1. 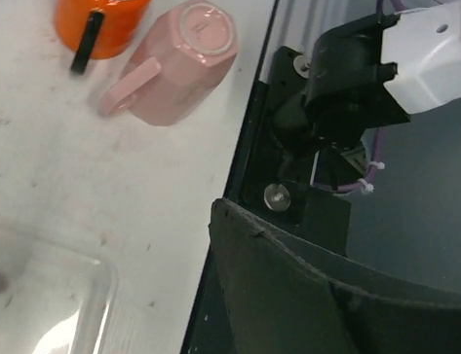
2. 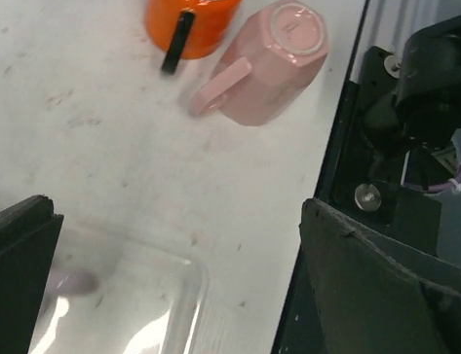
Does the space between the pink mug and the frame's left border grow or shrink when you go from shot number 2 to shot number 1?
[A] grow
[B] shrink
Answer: B
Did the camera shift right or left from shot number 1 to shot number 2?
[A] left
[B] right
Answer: A
